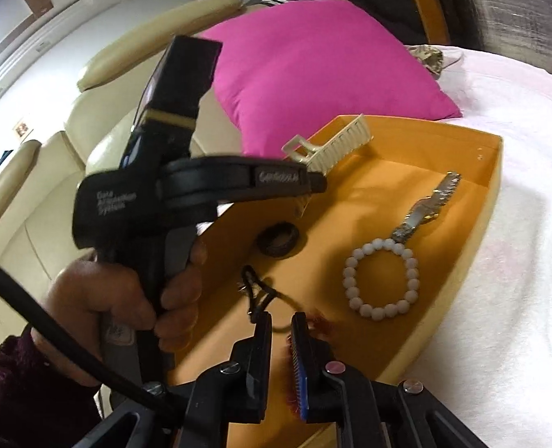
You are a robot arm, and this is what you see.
Operator: Checking: how far is the surface at column 81, row 183 from my camera right now?
Robot: 7.1 centimeters
Operator: Given 9 centimeters, is the surface at column 270, row 405 nearer the camera than that? (yes/no)
Robot: No
Operator: What is the distance between the camera and the surface at column 384, row 143?
Robot: 26.5 centimeters
Operator: Looking at this photo, what's the depth of the surface at column 298, row 326?
Robot: 10.3 centimeters
Operator: Please determine how far apart the surface at column 372, row 55 and the surface at column 270, row 405 are.
Robot: 46.0 centimeters
Operator: Depth reading at the surface at column 451, row 326?
Robot: 12.6 centimeters
Operator: I'd like the distance from the camera to the surface at column 390, row 119.
Robot: 23.4 centimeters
